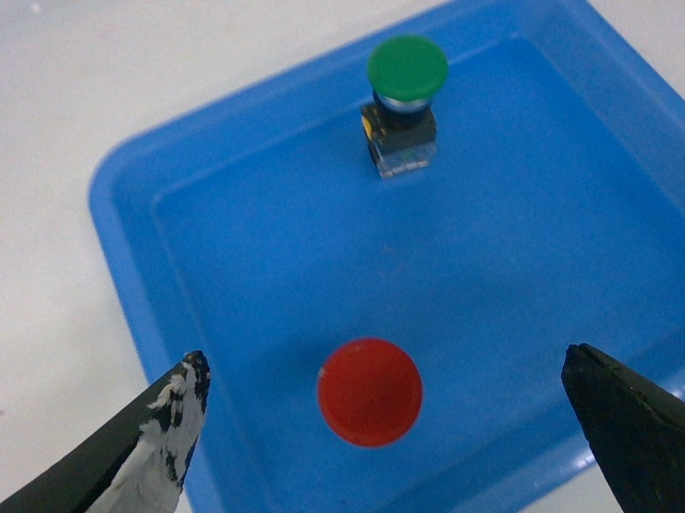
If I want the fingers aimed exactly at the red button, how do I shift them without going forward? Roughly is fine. The in-plane displacement between the gripper axis and the red button amounts to 0 centimetres to the left and 5 centimetres down.
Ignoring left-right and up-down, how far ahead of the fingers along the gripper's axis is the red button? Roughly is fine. Measured along the approach axis, the fingertips are short of the red button by 4 centimetres.
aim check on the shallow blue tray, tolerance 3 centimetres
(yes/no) No.
